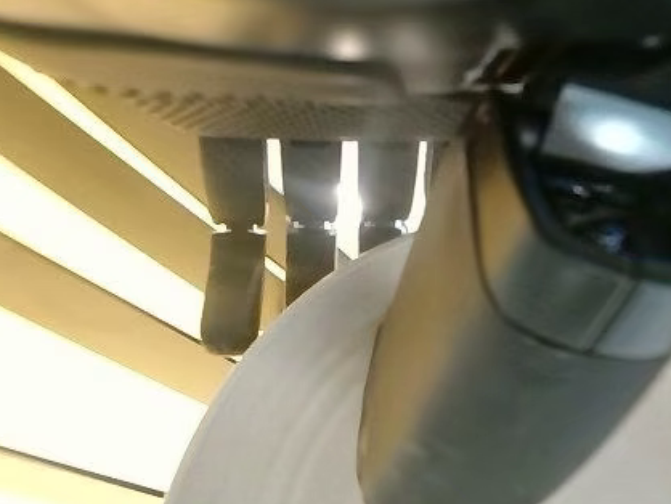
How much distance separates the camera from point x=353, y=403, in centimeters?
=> 11.4cm
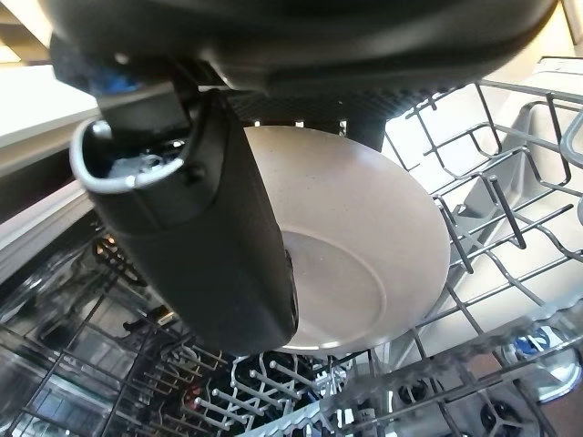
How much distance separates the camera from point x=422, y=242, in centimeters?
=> 12.4cm
